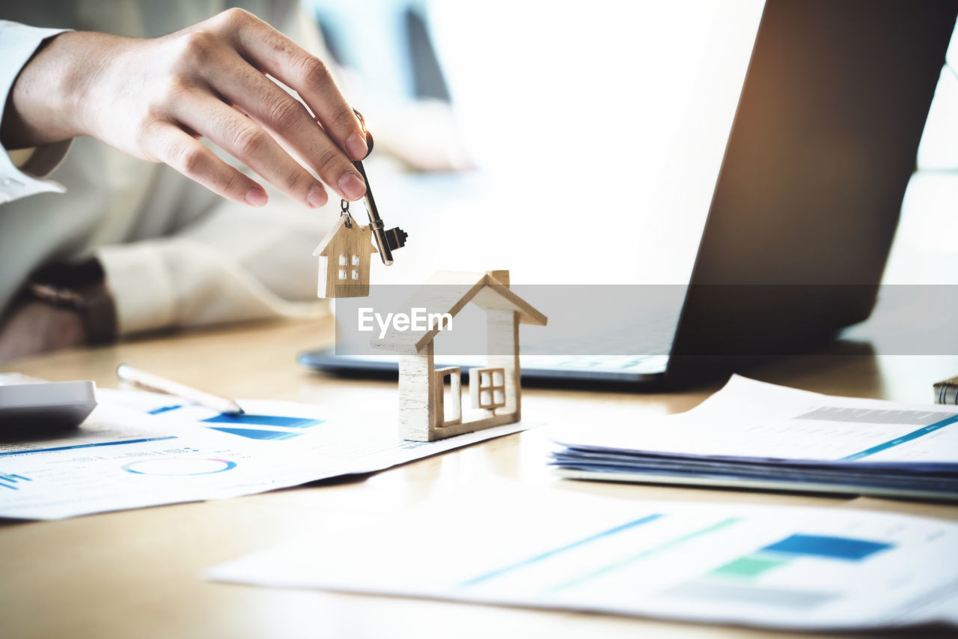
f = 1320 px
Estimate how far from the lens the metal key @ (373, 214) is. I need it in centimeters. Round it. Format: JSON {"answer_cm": 74}
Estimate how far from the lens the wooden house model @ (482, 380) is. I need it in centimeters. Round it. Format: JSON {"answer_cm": 76}
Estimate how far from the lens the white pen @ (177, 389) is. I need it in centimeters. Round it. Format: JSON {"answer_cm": 86}
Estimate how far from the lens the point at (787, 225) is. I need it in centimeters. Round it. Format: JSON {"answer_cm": 91}
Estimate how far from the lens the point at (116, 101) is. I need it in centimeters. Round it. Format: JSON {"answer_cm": 83}
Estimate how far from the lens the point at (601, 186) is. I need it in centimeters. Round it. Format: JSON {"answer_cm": 99}
